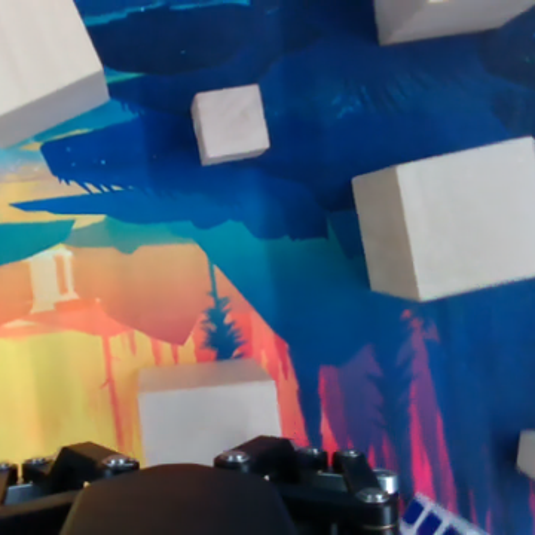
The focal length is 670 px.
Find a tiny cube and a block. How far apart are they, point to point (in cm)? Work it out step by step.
Tiny cube: pixel (229, 124), depth: about 30.3 cm
Block: pixel (451, 208), depth: about 27.9 cm
Gap in the image plane: about 9.9 cm
Depth gap = 30.3 - 27.9 = 2.4 cm
Total distance = sqrt(gap in the image plane^2 + depth gap^2) = sqrt(9.9^2 + 2.4^2) = 10.2 cm
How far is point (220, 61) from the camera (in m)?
0.330
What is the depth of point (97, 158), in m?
0.330
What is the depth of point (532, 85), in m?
0.337
